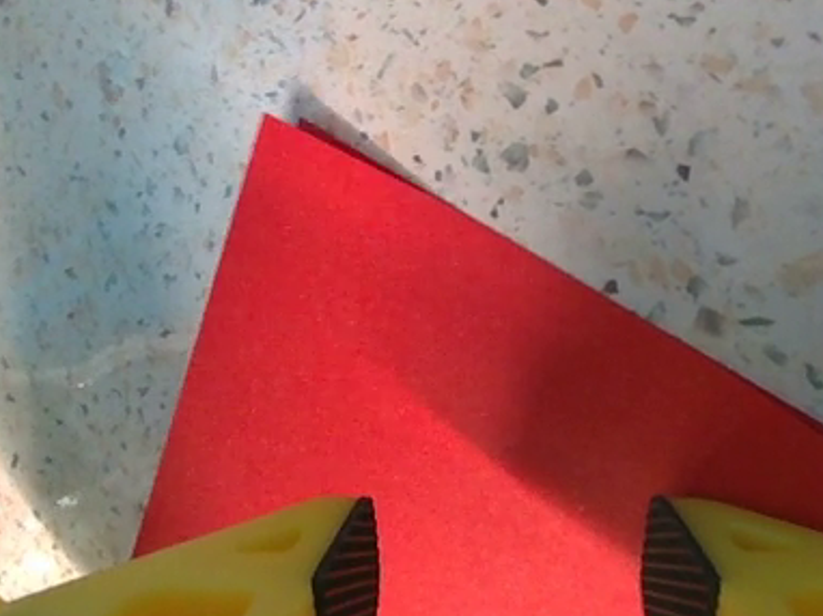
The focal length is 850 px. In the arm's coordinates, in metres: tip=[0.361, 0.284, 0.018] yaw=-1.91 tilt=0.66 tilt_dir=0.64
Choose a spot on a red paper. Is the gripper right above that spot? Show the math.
Red paper: pixel (395, 356)
Going straight down, the gripper lands at: (550, 511)
Gap right in the picture ≈ -0.023 m
Gap up in the picture ≈ 0.015 m
Picture right, in the arm's axes = (cos(yaw), sin(yaw)) = (cos(-1.91), sin(-1.91)) = (-0.333, -0.943)
Picture up, in the arm's axes = (-sin(yaw), cos(yaw)) = (0.943, -0.333)
Move = gap right · picture right + gap up · picture up = -0.023 · (-0.333, -0.943) + 0.015 · (0.943, -0.333) = (0.022, 0.017) m
New position = tip + move = (0.361, 0.284) + (0.022, 0.017) = (0.383, 0.301) m
Length of the move = √(0.022² + 0.017²) = 0.028 m
Lined up (within 0.02 m)? 0.028 ≥ 0.02, so no
